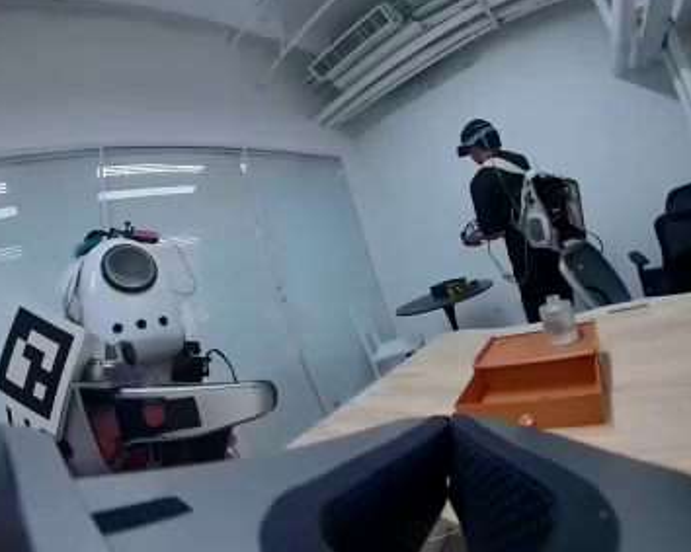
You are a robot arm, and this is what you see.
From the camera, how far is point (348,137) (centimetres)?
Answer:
321.7 cm.
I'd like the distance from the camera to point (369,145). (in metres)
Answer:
3.079 m.
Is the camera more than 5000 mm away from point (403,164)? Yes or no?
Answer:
No.
